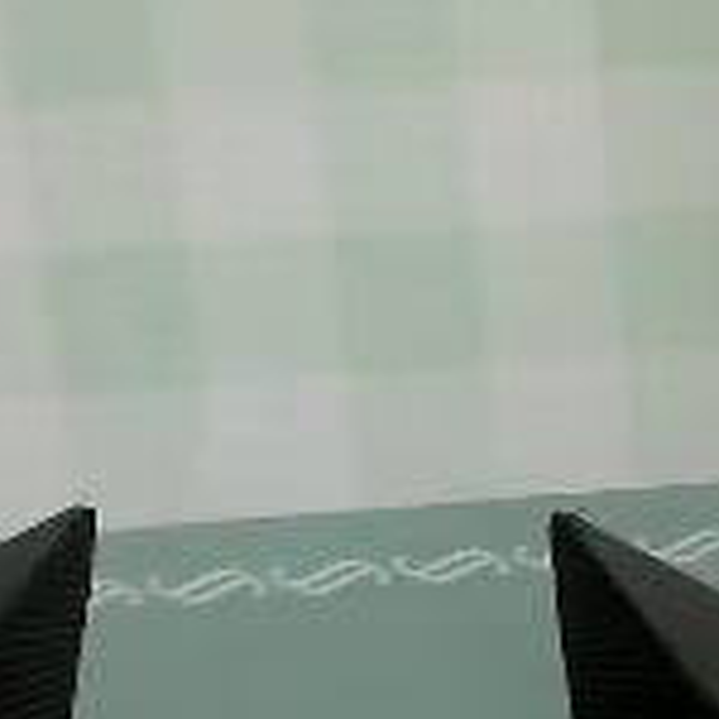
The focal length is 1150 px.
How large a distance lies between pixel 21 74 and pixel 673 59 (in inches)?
6.72

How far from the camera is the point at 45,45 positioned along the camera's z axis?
11.56 inches

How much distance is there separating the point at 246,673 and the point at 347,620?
0.03 metres

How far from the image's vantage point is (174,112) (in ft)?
0.98

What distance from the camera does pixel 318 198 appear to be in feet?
1.00

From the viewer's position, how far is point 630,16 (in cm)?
30.6

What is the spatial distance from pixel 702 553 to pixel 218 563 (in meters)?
0.14

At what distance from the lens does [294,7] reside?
0.30m

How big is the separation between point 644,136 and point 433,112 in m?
0.06

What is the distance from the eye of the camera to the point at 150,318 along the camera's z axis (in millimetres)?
306

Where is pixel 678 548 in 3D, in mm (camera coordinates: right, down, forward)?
(90, 54, 328)

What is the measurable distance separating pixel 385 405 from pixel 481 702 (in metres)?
0.09

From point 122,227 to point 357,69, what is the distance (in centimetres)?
7.4

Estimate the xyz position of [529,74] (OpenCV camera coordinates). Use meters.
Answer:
(0.045, -0.075, 0.306)

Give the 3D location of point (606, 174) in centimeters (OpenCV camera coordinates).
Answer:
(6.6, -5.0, 31.1)

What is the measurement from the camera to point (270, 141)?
0.30 meters

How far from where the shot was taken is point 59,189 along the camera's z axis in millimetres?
300

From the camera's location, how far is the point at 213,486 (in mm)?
315
